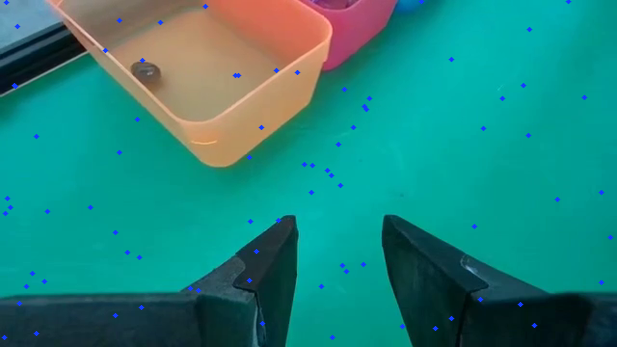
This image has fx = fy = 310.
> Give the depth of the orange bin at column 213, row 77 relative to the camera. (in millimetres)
It's roughly 275 mm from the lens.
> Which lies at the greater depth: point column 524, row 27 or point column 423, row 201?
Point column 524, row 27 is the farther one.
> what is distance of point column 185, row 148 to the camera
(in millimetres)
Approximately 242 mm.
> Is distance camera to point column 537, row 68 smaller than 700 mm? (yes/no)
yes
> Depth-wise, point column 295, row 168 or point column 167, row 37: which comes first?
Point column 295, row 168 is closer.
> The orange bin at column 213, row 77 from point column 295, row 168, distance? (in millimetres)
Just about 115 mm.
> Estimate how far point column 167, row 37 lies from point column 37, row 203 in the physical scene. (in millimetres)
approx 180 mm
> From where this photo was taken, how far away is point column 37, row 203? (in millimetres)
It's 212 mm away.
